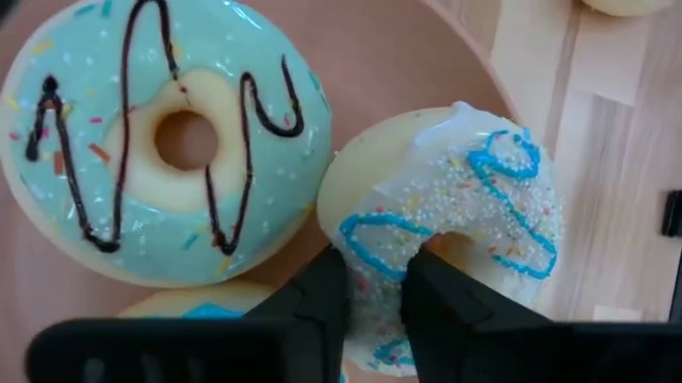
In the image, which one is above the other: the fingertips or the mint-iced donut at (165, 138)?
the mint-iced donut at (165, 138)

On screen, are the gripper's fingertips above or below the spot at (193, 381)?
above

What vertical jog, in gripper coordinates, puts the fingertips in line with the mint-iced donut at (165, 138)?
up: 36 mm

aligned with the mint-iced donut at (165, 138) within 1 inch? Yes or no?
no

